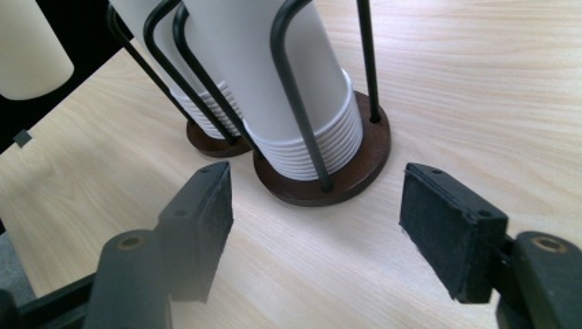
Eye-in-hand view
At what distance from the camera does pixel (466,139) appear? (in centimetres) -> 20.0
what's the real distance pixel (328,215) to pixel (466,139)
(in centimetres) -> 10.6
I'd like the distance from the camera to pixel (328,215). (in centimetres) -> 20.3
